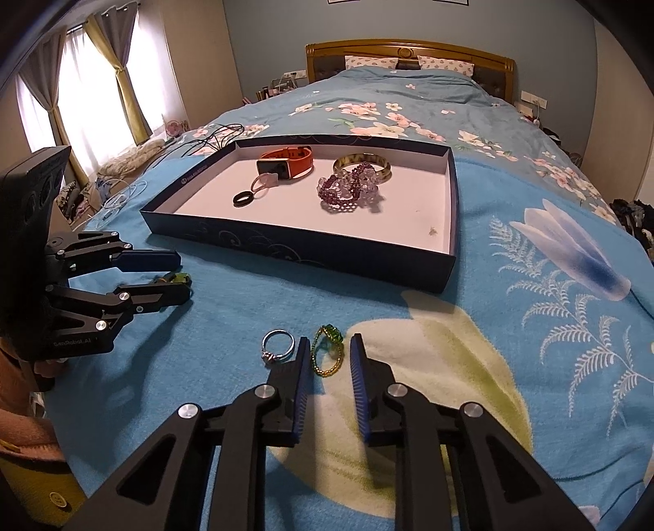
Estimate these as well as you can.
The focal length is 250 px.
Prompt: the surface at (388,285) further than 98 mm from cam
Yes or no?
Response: Yes.

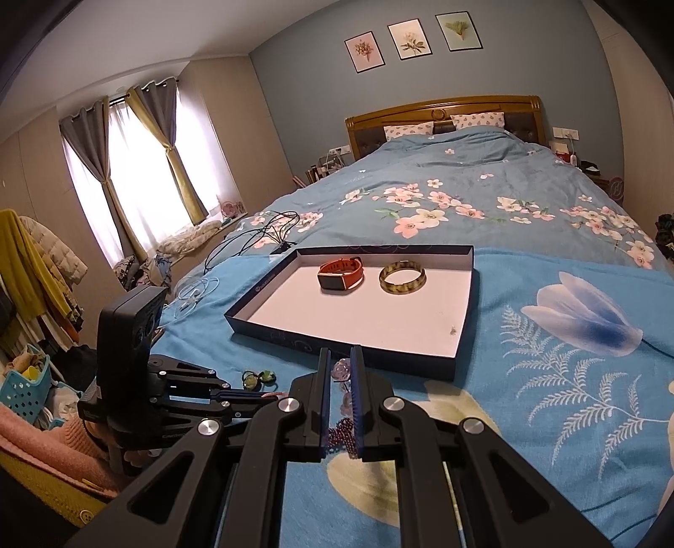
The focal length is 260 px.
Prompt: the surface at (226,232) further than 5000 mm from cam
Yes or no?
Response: No.

